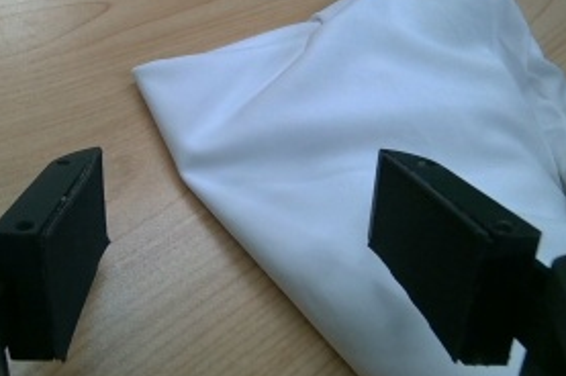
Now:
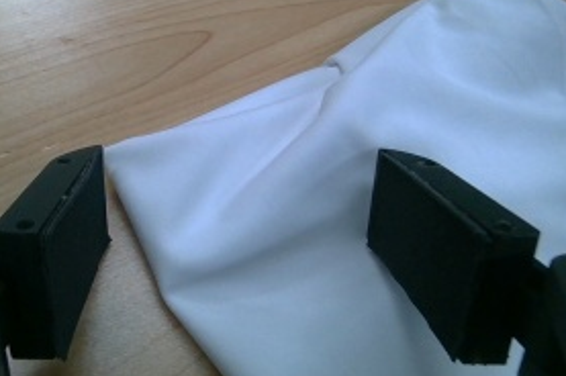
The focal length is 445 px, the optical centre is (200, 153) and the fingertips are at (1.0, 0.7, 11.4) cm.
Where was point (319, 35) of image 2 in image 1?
[212, 10]
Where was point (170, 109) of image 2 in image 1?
[62, 69]
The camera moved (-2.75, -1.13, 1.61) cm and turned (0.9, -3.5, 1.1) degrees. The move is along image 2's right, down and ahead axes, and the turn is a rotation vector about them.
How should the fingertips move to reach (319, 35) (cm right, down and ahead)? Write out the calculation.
Same point in image 1: (212, 10)
Lens distortion: small
With the camera's turn undone = (212, 10) rotated by (-0.9, 3.5, -1.1) degrees = (236, 17)
Shift in x = 236 − 319 = -83 px
Pixels from centre = 236 − 200 = 36 px
Depth = (focal length × move right − pixels from centre × move ahead) ÷ shift = (445 × (-2.75) − 36 × 1.61) ÷ (-83) = (-1223.75 − 57.96) ÷ (-83) = -1281.71 ÷ (-83) = 15.4 cm
Right of the camera = (x − centre x) × depth ÷ focal length = (319 − 200) × 15.4 ÷ 445 = 4.1 cm
Down from the camera = (y − centre y) × depth ÷ focal length = (35 − 153) × 15.4 ÷ 445 = -4.1 cm
From the fingertips = (right, down, depth) − fingertips = (4.1, -4.1, 15.4) − (1.0, 0.7, 11.4) = (3.1, -4.8, 4.0) cm
Between the fingers? no
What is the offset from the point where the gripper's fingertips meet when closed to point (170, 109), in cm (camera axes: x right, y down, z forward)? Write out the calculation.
Same point in image 1: (62, 69)
Lens distortion: small
With the camera's turn undone = (62, 69) rotated by (-0.9, 3.5, -1.1) degrees = (90, 80)
Shift in x = 90 − 170 = -80 px
Pixels from centre = 90 − 200 = -110 px
Depth = (focal length × move right − pixels from centre × move ahead) ÷ shift = (445 × (-2.75) − (-110) × 1.61) ÷ (-80) = (-1223.75 − (-177.1)) ÷ (-80) = -1046.65 ÷ (-80) = 13.1 cm
Right of the camera = (x − centre x) × depth ÷ focal length = (170 − 200) × 13.1 ÷ 445 = -0.9 cm
Down from the camera = (y − centre y) × depth ÷ focal length = (109 − 153) × 13.1 ÷ 445 = -1.3 cm
From the fingertips = (right, down, depth) − fingertips = (-0.9, -1.3, 13.1) − (1.0, 0.7, 11.4) = (-1.9, -2.0, 1.7) cm
Between the fingers? no
